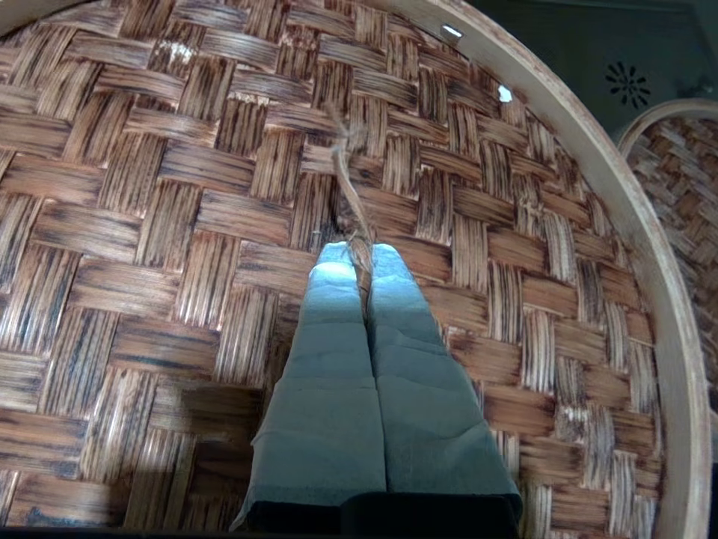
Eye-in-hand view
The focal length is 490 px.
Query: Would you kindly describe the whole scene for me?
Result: Two pale, wrapped gripper fingers reach in from the bottom of the photo, with a thin, brown, fibrous strand between their tips. Beneath them is a round, brown woven tray with a lighter rim, and part of a similar one shows at the right edge. A dark greenish surface with a pattern of dark slots is visible in the upper right corner.
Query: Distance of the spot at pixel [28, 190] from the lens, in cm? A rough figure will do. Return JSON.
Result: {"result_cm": 12}
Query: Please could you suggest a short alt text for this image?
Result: Gripper holding a brown fibrous strand over woven trays
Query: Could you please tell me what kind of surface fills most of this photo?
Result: Most of the photo shows a brown woven surface, like a round tray, with a smooth, lighter rim.
